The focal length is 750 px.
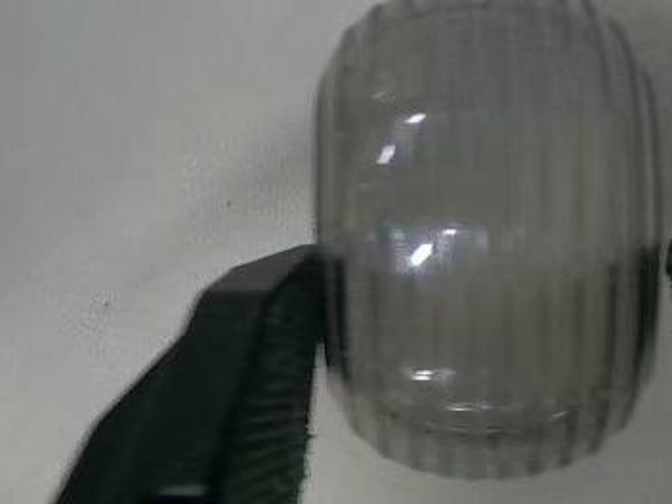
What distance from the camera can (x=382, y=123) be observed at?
0.294 ft

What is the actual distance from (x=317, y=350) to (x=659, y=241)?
0.149 ft

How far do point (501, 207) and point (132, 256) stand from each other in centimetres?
6.5

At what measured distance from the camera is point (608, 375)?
0.291 feet

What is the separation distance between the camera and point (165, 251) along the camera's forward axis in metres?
0.12

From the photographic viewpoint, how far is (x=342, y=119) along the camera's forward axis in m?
0.09

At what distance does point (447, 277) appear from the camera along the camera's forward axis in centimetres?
8.6

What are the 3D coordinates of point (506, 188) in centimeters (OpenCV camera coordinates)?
(2.0, -0.7, 8.4)

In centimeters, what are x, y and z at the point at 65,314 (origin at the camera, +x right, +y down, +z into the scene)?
(-4.3, 1.0, 12.8)

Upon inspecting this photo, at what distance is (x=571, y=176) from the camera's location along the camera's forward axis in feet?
0.28

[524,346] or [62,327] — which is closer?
[524,346]

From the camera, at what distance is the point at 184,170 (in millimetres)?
120

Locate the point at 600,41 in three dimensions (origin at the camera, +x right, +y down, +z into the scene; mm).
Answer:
(34, -27, 91)

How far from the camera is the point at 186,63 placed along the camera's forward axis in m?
0.12

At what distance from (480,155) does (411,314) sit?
0.066 ft

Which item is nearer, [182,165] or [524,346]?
[524,346]

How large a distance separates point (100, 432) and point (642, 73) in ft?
0.26

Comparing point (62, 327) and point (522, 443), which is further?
point (62, 327)

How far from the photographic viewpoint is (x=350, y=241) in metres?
0.09

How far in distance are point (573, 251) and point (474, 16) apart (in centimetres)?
3.2
